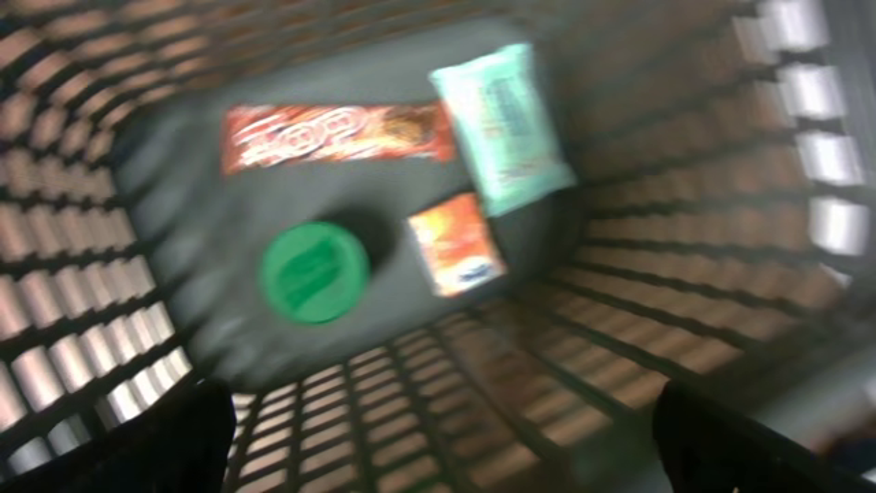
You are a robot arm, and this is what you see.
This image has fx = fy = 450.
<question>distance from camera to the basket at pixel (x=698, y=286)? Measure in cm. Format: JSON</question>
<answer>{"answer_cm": 27.4}</answer>
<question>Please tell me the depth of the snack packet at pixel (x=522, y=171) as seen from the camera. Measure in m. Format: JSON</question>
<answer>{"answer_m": 0.386}</answer>
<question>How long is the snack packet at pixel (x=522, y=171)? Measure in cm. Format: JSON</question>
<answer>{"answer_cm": 13.2}</answer>
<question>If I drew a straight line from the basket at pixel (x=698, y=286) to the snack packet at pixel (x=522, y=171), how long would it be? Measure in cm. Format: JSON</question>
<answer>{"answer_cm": 16.9}</answer>
